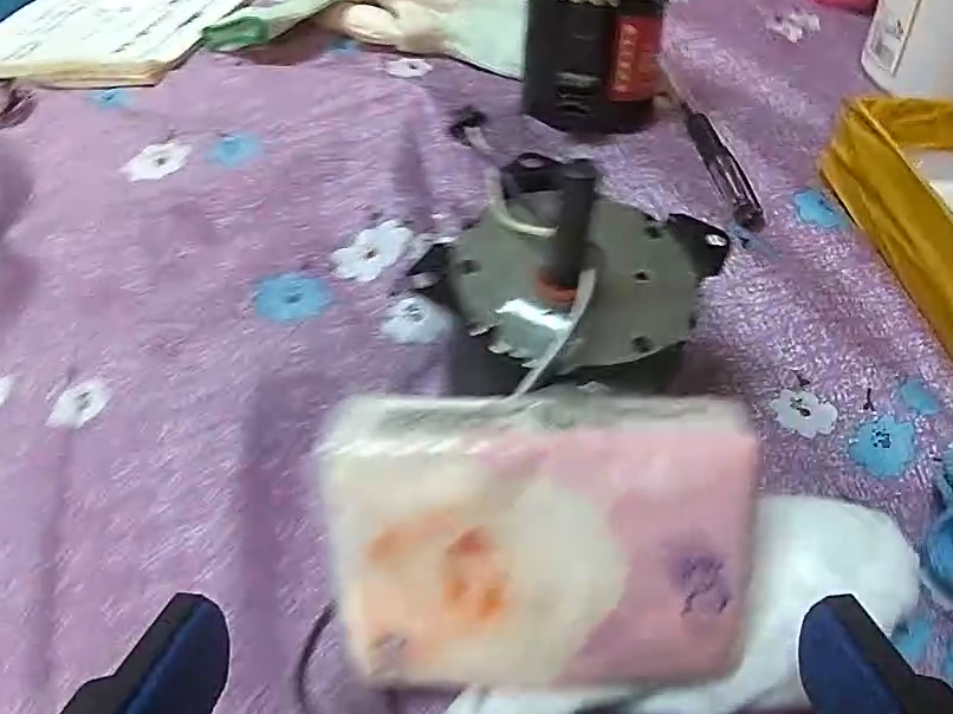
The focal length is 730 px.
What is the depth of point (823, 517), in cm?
15.4
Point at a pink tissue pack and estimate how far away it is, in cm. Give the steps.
Pixel: (548, 539)
Endpoints: (330, 542), (750, 537)
Size in the image = sqrt((750 - 330)^2 + (542 - 537)^2) = 420 px
Actual size ≈ 7.4 cm
Depth = focal length * actual size / size in the image = 730 * 7.4 / 420 = 12.9 cm
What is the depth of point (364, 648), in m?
0.13
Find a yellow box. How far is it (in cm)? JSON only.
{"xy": [862, 155], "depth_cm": 25.4}
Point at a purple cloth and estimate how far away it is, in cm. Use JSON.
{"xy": [93, 433], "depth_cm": 18.1}
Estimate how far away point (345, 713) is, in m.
0.14
